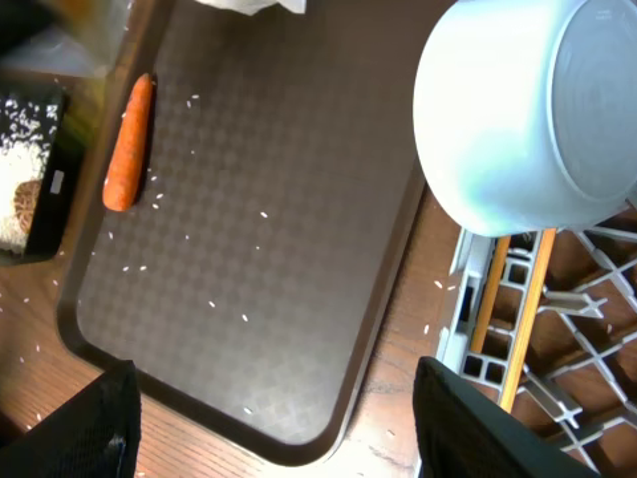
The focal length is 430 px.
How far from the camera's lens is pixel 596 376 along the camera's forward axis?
28.7cm

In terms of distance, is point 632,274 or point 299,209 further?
point 299,209

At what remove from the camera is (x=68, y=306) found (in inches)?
15.96

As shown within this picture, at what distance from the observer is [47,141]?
44.1 centimetres

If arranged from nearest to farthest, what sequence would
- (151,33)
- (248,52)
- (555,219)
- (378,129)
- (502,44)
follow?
(502,44) → (555,219) → (378,129) → (248,52) → (151,33)

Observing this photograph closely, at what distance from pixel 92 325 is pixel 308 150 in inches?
10.45

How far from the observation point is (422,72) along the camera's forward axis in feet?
0.617

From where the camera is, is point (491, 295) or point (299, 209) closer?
point (491, 295)

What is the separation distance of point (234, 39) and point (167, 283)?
234mm

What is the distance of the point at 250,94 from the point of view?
0.381m

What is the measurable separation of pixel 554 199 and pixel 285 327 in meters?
0.223

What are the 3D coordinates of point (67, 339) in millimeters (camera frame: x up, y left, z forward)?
(-97, 243, 396)

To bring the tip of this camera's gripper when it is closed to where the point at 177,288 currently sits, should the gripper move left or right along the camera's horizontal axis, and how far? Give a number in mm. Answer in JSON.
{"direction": "left", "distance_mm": 119}

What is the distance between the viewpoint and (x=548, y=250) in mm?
288

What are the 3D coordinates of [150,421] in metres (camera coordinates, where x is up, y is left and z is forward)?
(-0.163, 0.150, 0.372)

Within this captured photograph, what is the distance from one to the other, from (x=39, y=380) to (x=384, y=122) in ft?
1.356

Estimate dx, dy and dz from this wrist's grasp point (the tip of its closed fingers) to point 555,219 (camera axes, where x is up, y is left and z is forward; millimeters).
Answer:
(43, -108, 96)

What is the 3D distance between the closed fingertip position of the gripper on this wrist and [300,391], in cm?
25.8

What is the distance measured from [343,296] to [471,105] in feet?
0.634

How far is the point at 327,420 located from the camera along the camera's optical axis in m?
0.330

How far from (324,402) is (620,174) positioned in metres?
0.241

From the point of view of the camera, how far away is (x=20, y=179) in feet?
1.457

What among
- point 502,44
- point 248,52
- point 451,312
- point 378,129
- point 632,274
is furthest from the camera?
point 248,52

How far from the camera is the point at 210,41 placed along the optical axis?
400 millimetres

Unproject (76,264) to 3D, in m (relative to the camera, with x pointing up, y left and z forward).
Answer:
(-0.026, 0.240, 0.407)

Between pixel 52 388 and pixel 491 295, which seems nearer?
pixel 491 295

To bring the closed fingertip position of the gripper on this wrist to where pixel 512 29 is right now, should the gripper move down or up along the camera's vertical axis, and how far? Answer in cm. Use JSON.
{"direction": "up", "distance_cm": 11.4}
